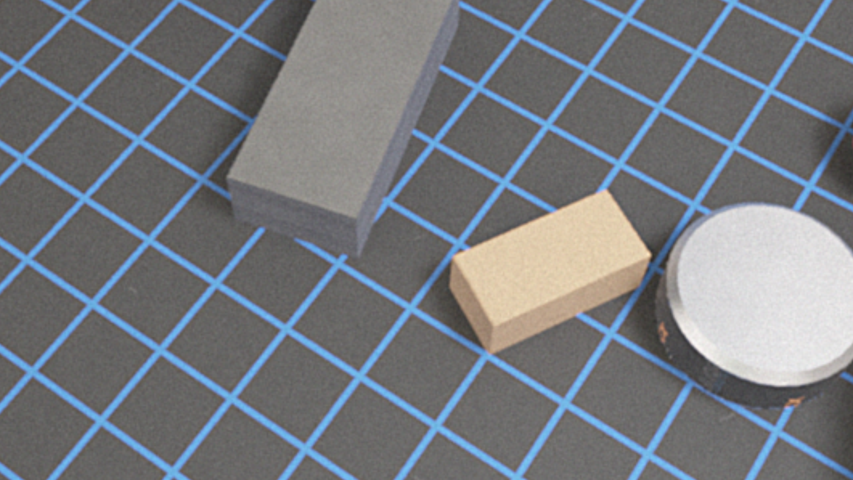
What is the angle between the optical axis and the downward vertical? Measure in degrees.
29
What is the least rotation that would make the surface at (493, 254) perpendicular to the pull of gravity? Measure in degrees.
0
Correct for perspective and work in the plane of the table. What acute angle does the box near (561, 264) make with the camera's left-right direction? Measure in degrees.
27
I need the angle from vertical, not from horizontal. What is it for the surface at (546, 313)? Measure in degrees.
0
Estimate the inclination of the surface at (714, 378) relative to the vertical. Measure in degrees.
0
